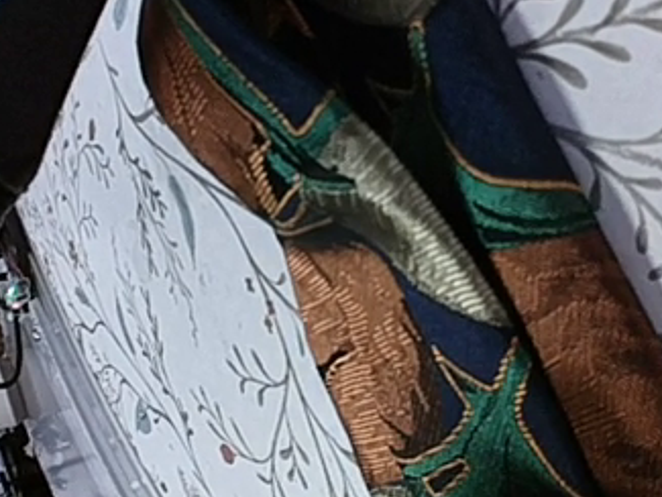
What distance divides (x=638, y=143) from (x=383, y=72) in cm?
3.9

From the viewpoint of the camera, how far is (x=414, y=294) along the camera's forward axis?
0.309ft

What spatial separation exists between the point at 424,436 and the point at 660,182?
0.169 ft

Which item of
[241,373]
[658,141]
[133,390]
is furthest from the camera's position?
[133,390]

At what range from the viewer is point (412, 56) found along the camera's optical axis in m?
0.091

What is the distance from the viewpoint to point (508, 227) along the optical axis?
0.084 meters

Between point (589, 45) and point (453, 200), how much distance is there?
0.090ft

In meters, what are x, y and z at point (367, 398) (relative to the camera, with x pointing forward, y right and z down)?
(0.110, 0.006, 0.024)

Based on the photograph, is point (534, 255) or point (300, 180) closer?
point (534, 255)

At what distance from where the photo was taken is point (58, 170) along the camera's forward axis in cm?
32.9

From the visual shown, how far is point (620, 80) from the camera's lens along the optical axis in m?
0.073

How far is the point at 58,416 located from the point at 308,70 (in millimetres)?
501

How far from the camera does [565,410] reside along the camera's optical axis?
0.274 feet

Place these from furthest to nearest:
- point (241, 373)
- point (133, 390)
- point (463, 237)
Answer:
point (133, 390)
point (241, 373)
point (463, 237)

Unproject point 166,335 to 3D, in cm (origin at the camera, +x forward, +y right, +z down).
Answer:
(23.1, -5.6, 3.0)

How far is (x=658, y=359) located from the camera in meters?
0.076

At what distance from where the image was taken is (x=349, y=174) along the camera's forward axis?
0.096m

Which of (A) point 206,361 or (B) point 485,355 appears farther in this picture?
(A) point 206,361

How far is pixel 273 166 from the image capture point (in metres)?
0.107

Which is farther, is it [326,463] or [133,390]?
[133,390]

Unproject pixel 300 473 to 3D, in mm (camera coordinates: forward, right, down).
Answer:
(169, -9, 56)

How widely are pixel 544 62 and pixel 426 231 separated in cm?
2.7
